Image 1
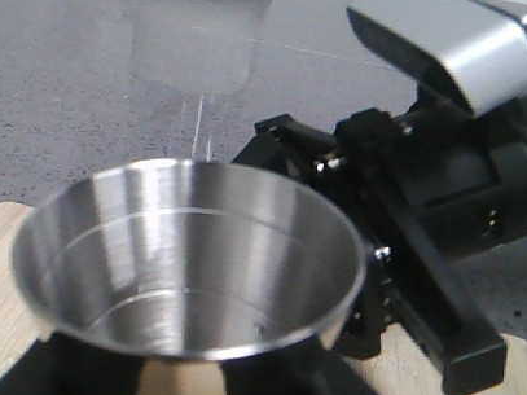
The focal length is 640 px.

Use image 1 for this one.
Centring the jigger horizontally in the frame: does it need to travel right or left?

right

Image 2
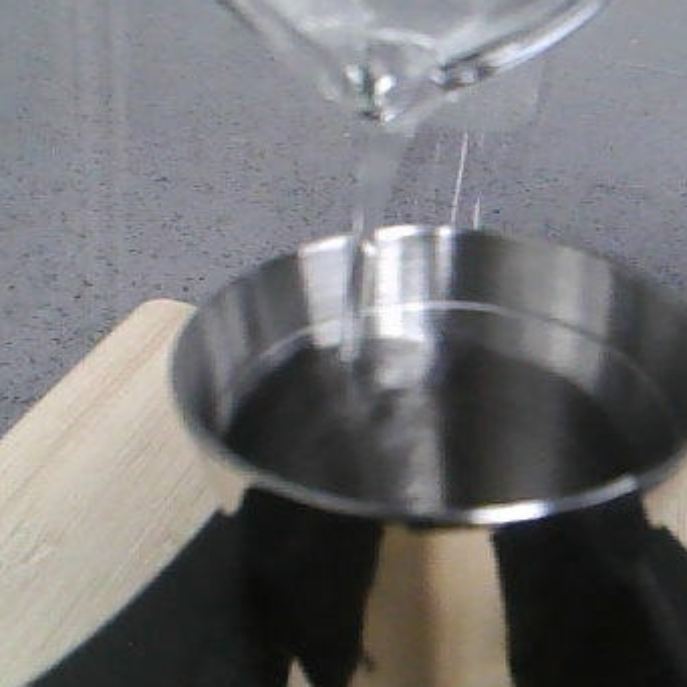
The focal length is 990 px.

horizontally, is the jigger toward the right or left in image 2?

right

